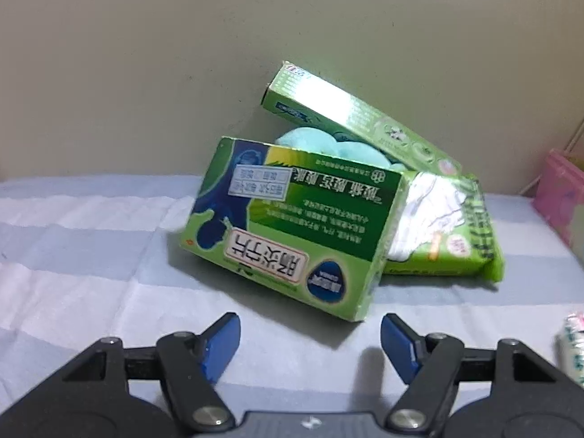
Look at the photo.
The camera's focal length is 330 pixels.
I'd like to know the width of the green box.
0.070 m

